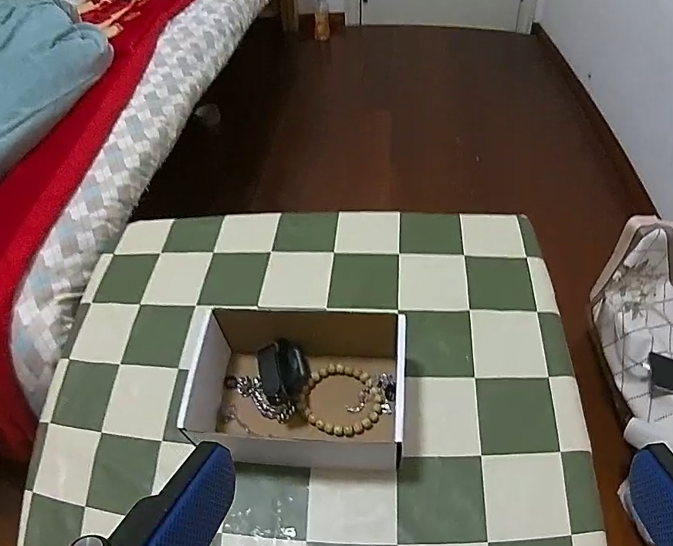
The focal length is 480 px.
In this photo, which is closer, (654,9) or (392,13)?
(654,9)

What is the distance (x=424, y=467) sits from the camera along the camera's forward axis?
38.9 cm

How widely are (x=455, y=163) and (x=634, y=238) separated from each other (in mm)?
734

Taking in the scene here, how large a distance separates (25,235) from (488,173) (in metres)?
1.214

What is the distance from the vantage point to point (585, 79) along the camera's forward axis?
1.551 meters

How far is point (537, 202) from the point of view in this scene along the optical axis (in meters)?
1.268

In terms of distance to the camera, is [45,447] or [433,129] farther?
[433,129]

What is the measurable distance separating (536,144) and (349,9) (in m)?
1.288

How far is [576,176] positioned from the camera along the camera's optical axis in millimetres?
1343

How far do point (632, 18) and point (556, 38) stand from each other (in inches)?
29.95

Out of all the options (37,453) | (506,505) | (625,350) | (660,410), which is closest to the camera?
(506,505)

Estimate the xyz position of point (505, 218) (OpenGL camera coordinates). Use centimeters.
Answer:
(21.4, 7.2, -58.3)

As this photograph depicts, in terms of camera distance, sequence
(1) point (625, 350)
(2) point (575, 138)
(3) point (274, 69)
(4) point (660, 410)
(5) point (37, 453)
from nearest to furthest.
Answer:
(5) point (37, 453) → (4) point (660, 410) → (1) point (625, 350) → (2) point (575, 138) → (3) point (274, 69)

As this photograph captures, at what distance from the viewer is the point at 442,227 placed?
57.9cm

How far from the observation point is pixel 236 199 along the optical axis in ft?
4.447

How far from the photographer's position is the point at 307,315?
42.6 centimetres

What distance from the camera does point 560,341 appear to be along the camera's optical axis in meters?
0.458

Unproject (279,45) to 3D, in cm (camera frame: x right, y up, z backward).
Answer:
(-31.6, 108.9, -210.1)

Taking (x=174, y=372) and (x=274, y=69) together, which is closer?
(x=174, y=372)

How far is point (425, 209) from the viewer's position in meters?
1.268

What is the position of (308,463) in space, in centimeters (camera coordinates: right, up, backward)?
(-2.9, -16.3, -38.8)

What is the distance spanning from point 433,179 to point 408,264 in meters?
0.873

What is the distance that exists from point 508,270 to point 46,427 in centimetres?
56.2
